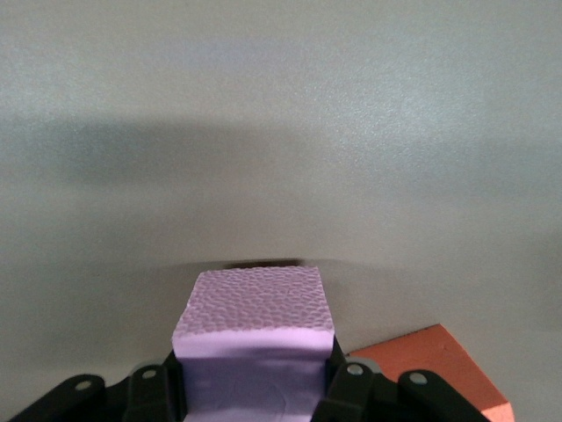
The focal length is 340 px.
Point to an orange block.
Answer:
(439,373)

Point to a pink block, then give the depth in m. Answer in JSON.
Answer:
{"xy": [254, 325], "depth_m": 0.121}

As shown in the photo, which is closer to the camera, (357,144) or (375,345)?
(357,144)

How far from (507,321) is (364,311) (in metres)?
0.090

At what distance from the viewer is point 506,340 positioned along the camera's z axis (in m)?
0.210

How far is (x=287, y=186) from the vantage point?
181mm

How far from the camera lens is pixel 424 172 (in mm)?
182

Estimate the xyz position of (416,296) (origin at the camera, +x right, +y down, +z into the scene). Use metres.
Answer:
(0.079, 0.050, 0.199)

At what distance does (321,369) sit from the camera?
12.1 cm

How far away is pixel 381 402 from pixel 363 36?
0.514 ft

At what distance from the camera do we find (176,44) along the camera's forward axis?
16.2 cm

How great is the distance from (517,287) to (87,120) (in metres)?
0.256

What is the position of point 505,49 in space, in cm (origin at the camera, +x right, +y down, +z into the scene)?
(11.2, -8.2, 16.9)

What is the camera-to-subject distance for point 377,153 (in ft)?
0.586

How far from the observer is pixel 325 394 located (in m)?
0.123

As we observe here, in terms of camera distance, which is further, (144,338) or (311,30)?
(144,338)

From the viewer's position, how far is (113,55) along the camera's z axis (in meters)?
0.161

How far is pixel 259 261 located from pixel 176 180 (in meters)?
0.062
